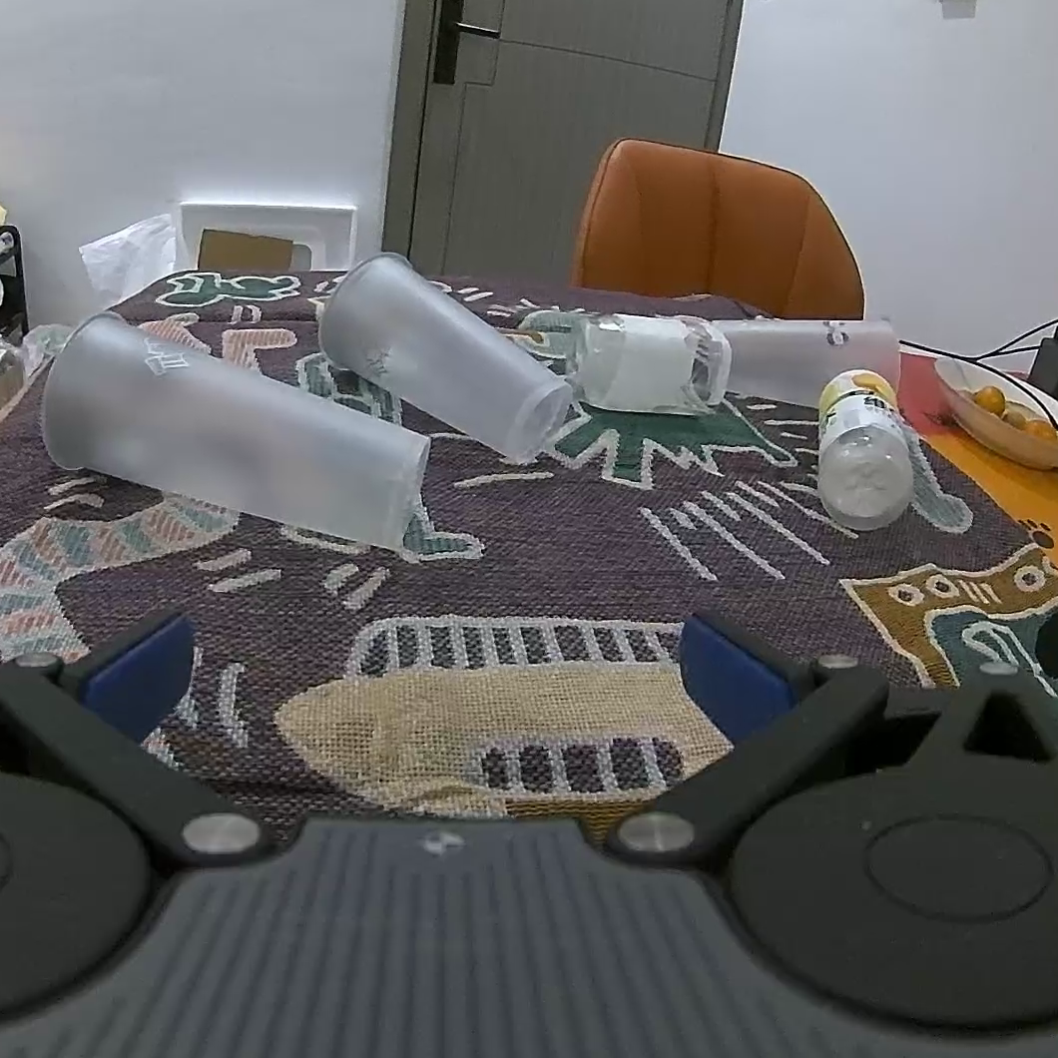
> Would the frosted plastic cup at (134, 405) make it through a 100 millimetres-wide passage? Yes or no?
yes
> How far away from the viewer does the patterned cloth at (494, 667) sit?
~284 millimetres
> Please give distance of the frosted plastic cup at (134, 405) from the fruit bowl at (954, 391).
~663 millimetres
> Which has the lower depth value, the frosted plastic cup at (134, 405) or the fruit bowl at (954, 391)?
the frosted plastic cup
